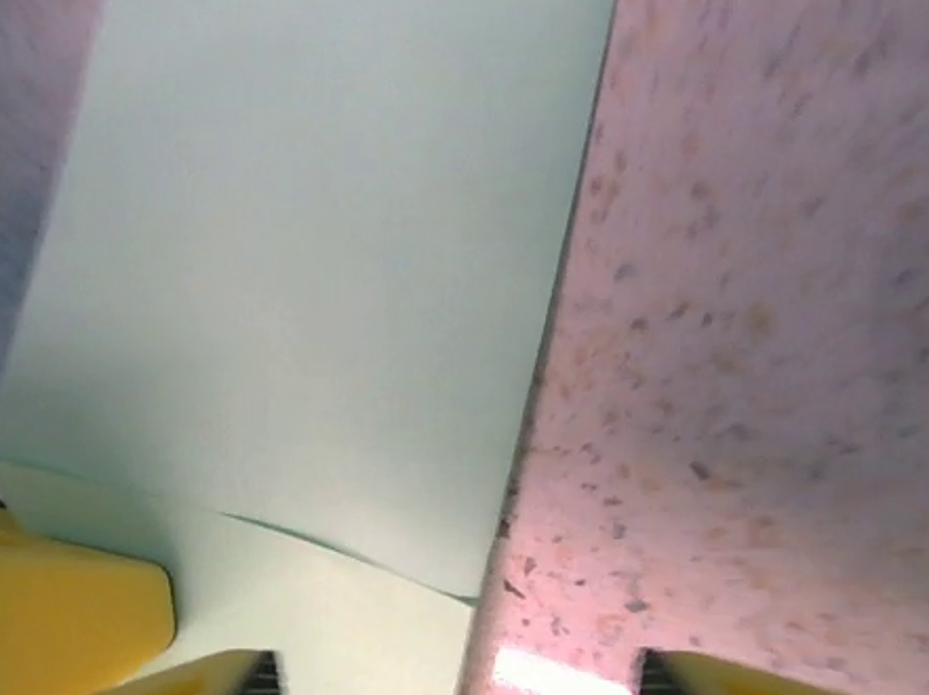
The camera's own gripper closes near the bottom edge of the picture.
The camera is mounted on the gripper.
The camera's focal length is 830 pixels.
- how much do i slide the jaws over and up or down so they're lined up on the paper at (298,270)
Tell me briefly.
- 0.030 m to the left and 0.023 m up, roughly.
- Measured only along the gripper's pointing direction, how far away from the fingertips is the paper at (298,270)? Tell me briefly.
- Approximately 0.080 m.
